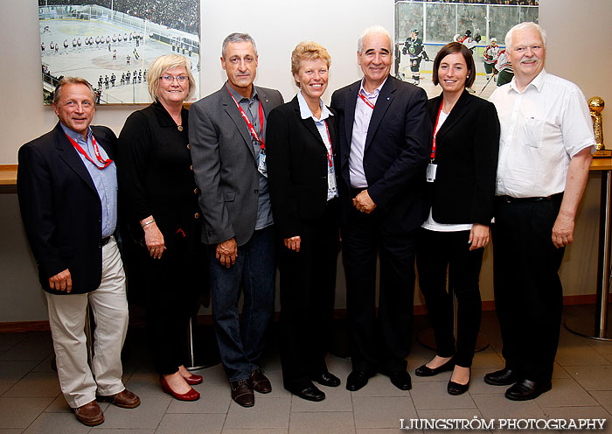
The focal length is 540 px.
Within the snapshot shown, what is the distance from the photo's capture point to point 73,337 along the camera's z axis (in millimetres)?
2658

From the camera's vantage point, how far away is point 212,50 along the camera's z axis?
374cm

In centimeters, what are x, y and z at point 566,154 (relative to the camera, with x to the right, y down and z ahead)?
(132, -32, 275)

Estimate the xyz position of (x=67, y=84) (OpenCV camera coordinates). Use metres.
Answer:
(-1.14, -0.63, 2.58)

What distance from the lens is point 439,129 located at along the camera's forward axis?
284cm

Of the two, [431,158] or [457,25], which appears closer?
[431,158]

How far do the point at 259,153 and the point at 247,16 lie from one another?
4.70ft

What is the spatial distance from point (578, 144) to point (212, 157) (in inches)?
71.5

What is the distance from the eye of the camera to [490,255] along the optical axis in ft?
13.9

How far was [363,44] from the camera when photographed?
281 cm

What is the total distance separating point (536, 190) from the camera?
2.71 m

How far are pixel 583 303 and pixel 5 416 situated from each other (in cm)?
415

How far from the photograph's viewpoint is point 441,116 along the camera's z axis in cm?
288

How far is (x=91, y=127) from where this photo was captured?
9.55 ft

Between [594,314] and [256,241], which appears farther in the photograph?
[594,314]

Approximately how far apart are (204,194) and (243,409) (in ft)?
3.70

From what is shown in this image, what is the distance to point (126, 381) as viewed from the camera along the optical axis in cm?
316

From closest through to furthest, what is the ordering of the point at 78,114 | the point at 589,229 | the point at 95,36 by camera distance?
the point at 78,114 < the point at 95,36 < the point at 589,229

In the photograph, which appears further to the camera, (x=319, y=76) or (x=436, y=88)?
(x=436, y=88)

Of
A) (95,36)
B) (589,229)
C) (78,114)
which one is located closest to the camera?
(78,114)

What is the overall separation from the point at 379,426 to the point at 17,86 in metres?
3.21

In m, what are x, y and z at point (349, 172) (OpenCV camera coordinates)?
(0.23, -0.24, 2.89)

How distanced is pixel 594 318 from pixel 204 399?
2.84 m
